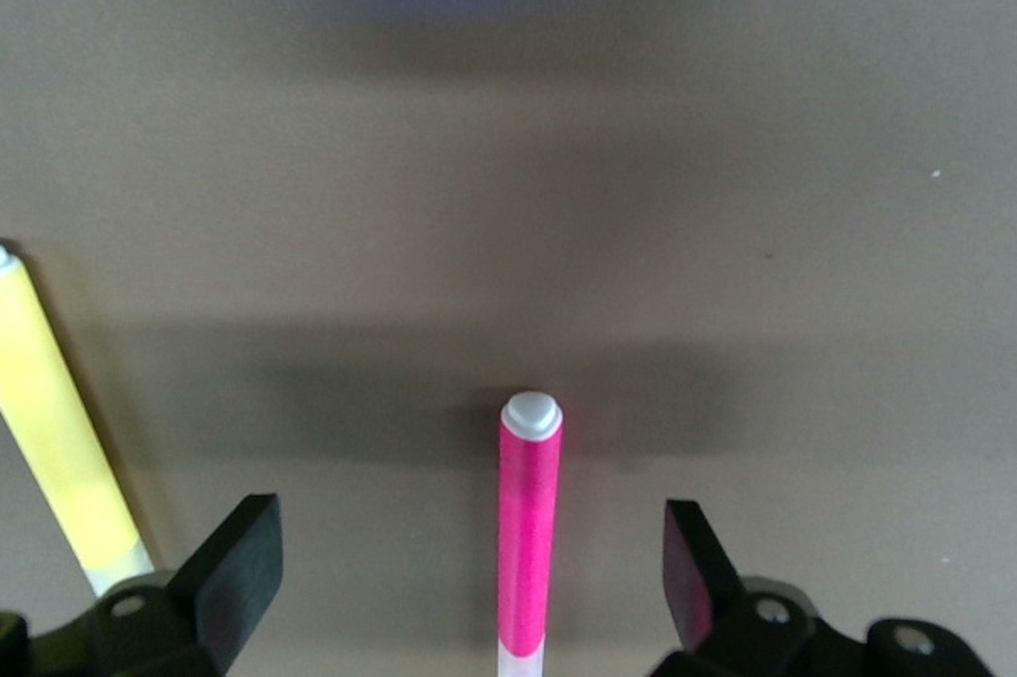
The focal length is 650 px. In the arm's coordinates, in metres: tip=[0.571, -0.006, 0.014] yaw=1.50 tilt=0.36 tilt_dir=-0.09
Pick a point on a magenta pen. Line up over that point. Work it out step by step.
Magenta pen: at (529, 534)
Going straight down, the gripper lands at: (482, 458)
Gap right in the image ≈ 0.013 m
Gap up in the image ≈ -0.017 m
Image right, in the arm's axes = (cos(yaw), sin(yaw)) = (cos(1.50), sin(1.50)) = (0.071, 0.997)
Image up, in the arm's axes = (-sin(yaw), cos(yaw)) = (-0.997, 0.071)
Move = gap right × image right + gap up × image up = 0.013 × (0.071, 0.997) + (-0.017) × (-0.997, 0.071) = (0.018, 0.012) m
New position = tip + move = (0.571, -0.006) + (0.018, 0.012) = (0.589, 0.006) m
Distance to move = √(0.018² + 0.012²) = 0.022 m
Lined up to begin with (within 0.02 m)? 0.022 ≥ 0.02, so no
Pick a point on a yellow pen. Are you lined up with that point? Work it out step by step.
Yellow pen: at (54, 433)
Going straight down, the gripper lands at: (482, 458)
Gap right in the image ≈ -0.107 m
Gap up in the image ≈ 0.019 m
Image right, in the arm's axes = (cos(yaw), sin(yaw)) = (cos(1.50), sin(1.50)) = (0.071, 0.997)
Image up, in the arm's axes = (-sin(yaw), cos(yaw)) = (-0.997, 0.071)
Move = gap right × image right + gap up × image up = -0.107 × (0.071, 0.997) + 0.019 × (-0.997, 0.071) = (-0.027, -0.105) m
New position = tip + move = (0.571, -0.006) + (-0.027, -0.105) = (0.544, -0.111) m
Distance to move = √((-0.027)² + (-0.105)²) = 0.108 m
Lined up (within 0.02 m)? 0.108 ≥ 0.02, so no
